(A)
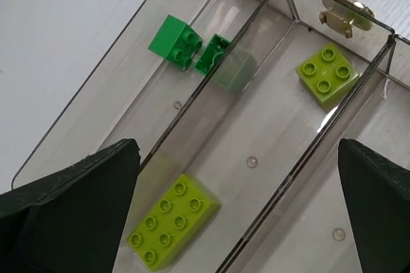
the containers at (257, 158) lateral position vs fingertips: 1.1 cm to the right.
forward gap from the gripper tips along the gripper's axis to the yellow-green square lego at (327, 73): 9.4 cm.
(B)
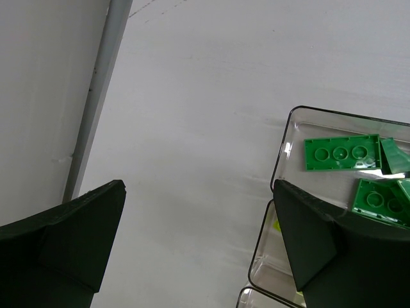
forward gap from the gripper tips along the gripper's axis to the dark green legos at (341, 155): 6.7 cm.
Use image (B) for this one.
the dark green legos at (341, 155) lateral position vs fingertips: 13.2 cm to the right.
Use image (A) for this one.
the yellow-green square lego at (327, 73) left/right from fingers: 5.9 cm to the right.
